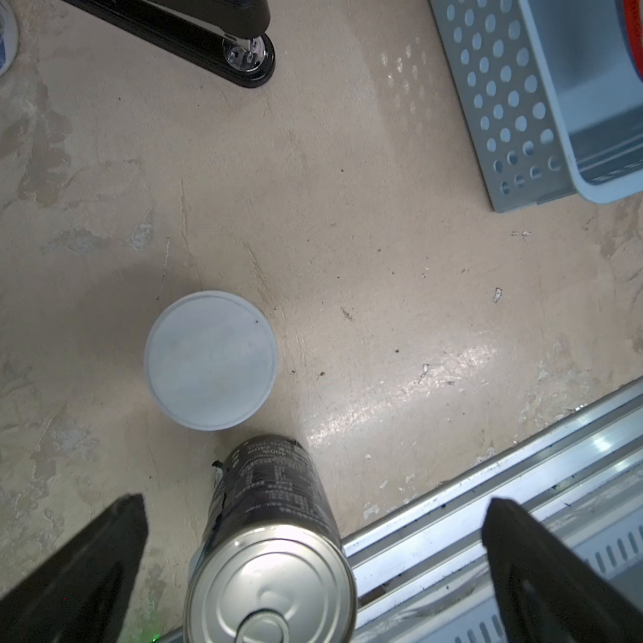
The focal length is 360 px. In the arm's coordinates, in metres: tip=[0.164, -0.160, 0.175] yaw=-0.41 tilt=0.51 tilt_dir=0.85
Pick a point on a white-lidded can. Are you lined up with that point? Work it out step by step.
White-lidded can: pixel (211, 359)
Spot straight below the gripper: (282, 391)
Error right in the picture ~ -0.038 m
Error up in the picture ~ 0.030 m
Picture right, in the arm's axes = (cos(yaw), sin(yaw)) = (cos(-0.41), sin(-0.41)) = (0.917, -0.399)
Picture up, in the arm's axes = (-sin(yaw), cos(yaw)) = (0.399, 0.917)
Move = error right * picture right + error up * picture up = -0.038 * (0.917, -0.399) + 0.030 * (0.399, 0.917) = (-0.023, 0.043) m
Target = tip + move = (0.164, -0.160) + (-0.023, 0.043) = (0.141, -0.117) m
Distance to move = sqrt((-0.023)**2 + 0.043**2) = 0.049 m
Lined up (within 0.02 m)? 0.049 >= 0.02, so no
